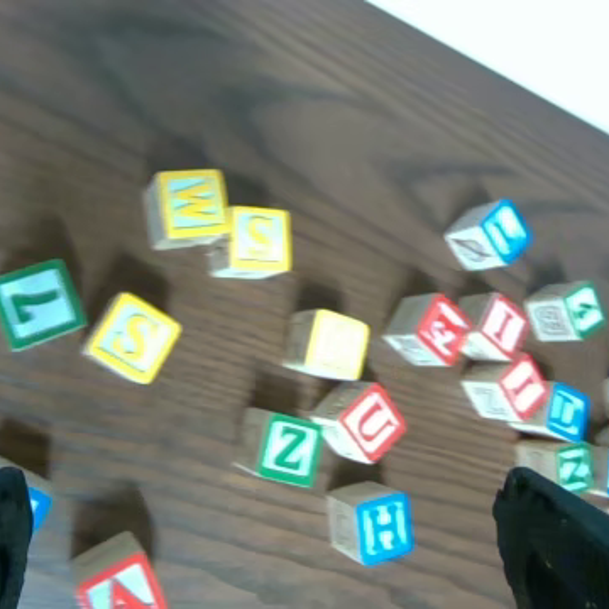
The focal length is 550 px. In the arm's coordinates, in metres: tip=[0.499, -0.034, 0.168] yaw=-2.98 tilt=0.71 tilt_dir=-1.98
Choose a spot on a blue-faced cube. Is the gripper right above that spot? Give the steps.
Blue-faced cube: at (489, 235)
Where the gripper would land: (98, 420)
Offset right in the picture: about 0.211 m
Offset up in the picture: about 0.102 m
Picture right, in the arm's axes = (cos(yaw), sin(yaw)) = (cos(-2.98), sin(-2.98)) = (-0.987, -0.161)
Picture up, in the arm's axes = (-sin(yaw), cos(yaw)) = (0.161, -0.987)
Move = offset right * picture right + offset up * picture up = 0.211 * (-0.987, -0.161) + 0.102 * (0.161, -0.987) = (-0.192, -0.135) m
New position = tip + move = (0.499, -0.034) + (-0.192, -0.135) = (0.307, -0.169) m
Distance to move = sqrt((-0.192)^2 + (-0.135)^2) = 0.235 m
Lined up (within 0.02 m)? 0.235 >= 0.02, so no
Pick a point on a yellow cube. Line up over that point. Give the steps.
Yellow cube: at (252, 252)
Where the gripper would land: (98, 420)
Offset right in the picture: about 0.061 m
Offset up in the picture: about 0.078 m
Picture right, in the arm's axes = (cos(yaw), sin(yaw)) = (cos(-2.98), sin(-2.98)) = (-0.987, -0.161)
Picture up, in the arm's axes = (-sin(yaw), cos(yaw)) = (0.161, -0.987)
Move = offset right * picture right + offset up * picture up = 0.061 * (-0.987, -0.161) + 0.078 * (0.161, -0.987) = (-0.048, -0.087) m
New position = tip + move = (0.499, -0.034) + (-0.048, -0.087) = (0.451, -0.121) m
Distance to move = sqrt((-0.048)^2 + (-0.087)^2) = 0.099 m
Already lined up (within 0.02 m)? 0.099 >= 0.02, so no
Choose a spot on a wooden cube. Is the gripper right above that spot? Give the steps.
Wooden cube: at (369, 518)
Where the gripper would land: (98, 420)
Offset right in the picture: about 0.127 m
Offset up in the picture: about -0.048 m
Picture right, in the arm's axes = (cos(yaw), sin(yaw)) = (cos(-2.98), sin(-2.98)) = (-0.987, -0.161)
Picture up, in the arm's axes = (-sin(yaw), cos(yaw)) = (0.161, -0.987)
Move = offset right * picture right + offset up * picture up = 0.127 * (-0.987, -0.161) + (-0.048) * (0.161, -0.987) = (-0.133, 0.027) m
New position = tip + move = (0.499, -0.034) + (-0.133, 0.027) = (0.366, -0.007) m
Distance to move = sqrt((-0.133)^2 + 0.027^2) = 0.136 m
Lined up (within 0.02 m)? 0.136 >= 0.02, so no
